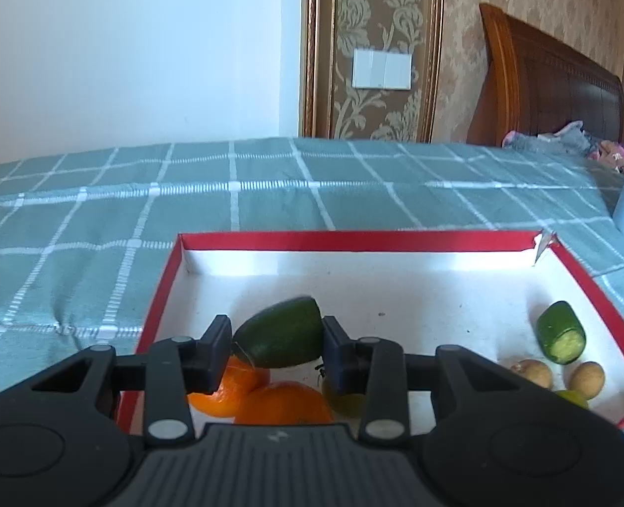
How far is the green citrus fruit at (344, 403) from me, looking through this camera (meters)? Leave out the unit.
0.164
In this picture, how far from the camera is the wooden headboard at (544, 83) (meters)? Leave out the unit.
1.020
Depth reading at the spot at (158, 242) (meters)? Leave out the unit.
0.299
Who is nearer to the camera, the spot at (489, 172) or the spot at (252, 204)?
spot at (252, 204)
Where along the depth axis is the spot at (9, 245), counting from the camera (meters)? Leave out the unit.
0.268
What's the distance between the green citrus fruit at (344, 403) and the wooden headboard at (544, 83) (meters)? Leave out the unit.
1.358
